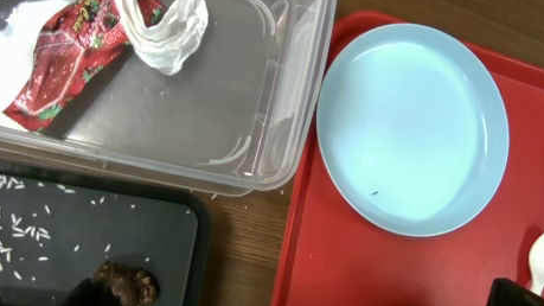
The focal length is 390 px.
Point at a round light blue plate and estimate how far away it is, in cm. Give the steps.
Position in the image: (414, 139)
Endpoints: (364, 33), (460, 225)
Span in pixels = sqrt((460 - 364)^2 + (225 - 33)^2) = 215 px
Actual span ≈ 18.6 cm
Distance from the camera = focal length * actual span / span in pixels = 390 * 18.6 / 215 = 33.7 cm
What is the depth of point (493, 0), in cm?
39.5
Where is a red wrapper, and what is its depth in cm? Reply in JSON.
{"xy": [82, 40], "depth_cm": 27.2}
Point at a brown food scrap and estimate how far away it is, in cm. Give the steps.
Position in the image: (132, 281)
Endpoints: (111, 262), (148, 305)
Span in pixels = sqrt((148 - 111)^2 + (305 - 262)^2) = 57 px
Actual span ≈ 4.1 cm
Distance from the camera = focal length * actual span / span in pixels = 390 * 4.1 / 57 = 28.1 cm
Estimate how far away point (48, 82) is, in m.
0.263
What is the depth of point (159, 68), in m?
0.282
